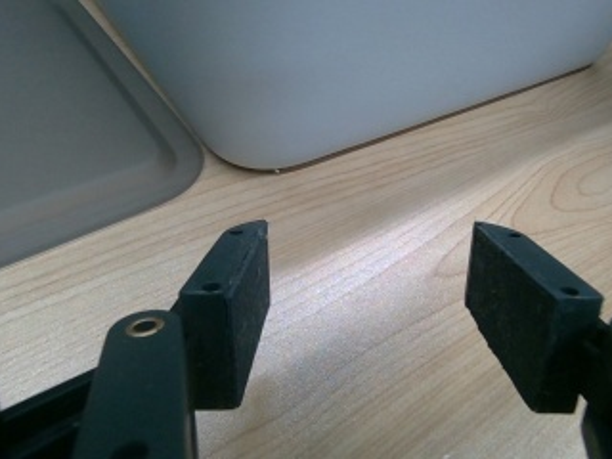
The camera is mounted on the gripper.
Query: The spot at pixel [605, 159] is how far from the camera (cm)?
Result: 20.9 cm
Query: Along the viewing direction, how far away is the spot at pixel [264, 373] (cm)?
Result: 12.0 cm
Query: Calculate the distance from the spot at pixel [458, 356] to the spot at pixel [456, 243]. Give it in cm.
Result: 4.8 cm
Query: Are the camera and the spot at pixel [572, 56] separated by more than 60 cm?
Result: no
